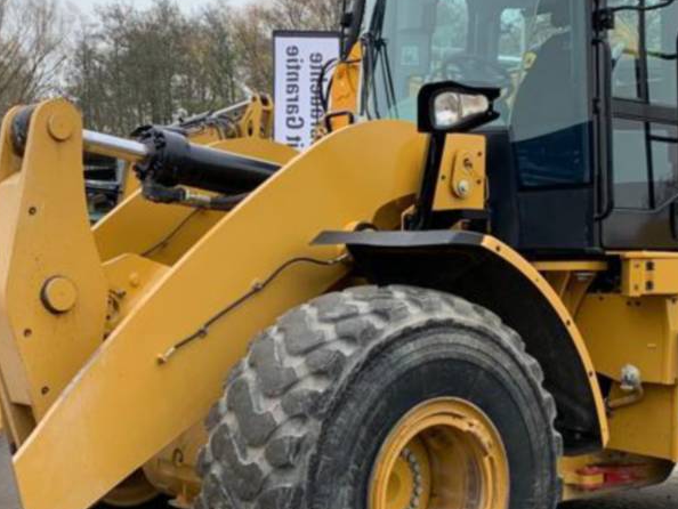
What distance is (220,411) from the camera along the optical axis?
349 centimetres

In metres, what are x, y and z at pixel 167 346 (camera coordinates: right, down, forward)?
(-0.53, 0.28, 3.61)

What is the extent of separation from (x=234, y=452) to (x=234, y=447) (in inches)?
0.6

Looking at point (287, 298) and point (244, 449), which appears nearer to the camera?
point (244, 449)

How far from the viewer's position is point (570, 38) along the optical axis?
487 centimetres

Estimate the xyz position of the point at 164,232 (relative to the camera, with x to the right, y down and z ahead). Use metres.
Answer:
(-0.71, -0.09, 4.78)

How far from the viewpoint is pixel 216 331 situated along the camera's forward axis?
12.3 ft

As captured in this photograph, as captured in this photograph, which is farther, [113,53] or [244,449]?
[113,53]

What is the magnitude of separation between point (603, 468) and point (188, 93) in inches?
979

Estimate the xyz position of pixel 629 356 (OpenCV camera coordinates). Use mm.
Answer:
(1217, 438, 5135)

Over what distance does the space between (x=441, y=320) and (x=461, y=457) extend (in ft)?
1.72

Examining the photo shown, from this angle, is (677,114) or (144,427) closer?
(144,427)

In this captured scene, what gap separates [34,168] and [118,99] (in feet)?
85.3

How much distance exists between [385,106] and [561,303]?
4.08 ft

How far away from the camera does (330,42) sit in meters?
10.6

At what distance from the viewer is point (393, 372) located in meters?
3.59

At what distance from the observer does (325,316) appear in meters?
3.62

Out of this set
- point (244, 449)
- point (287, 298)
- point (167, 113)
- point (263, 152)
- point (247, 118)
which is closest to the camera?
point (244, 449)

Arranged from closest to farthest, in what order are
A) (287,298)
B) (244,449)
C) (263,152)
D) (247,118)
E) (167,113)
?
(244,449)
(287,298)
(263,152)
(247,118)
(167,113)

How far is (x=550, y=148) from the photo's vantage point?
192 inches

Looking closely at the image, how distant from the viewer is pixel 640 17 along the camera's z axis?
5.07m

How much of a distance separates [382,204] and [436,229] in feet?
0.83

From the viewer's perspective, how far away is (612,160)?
493cm
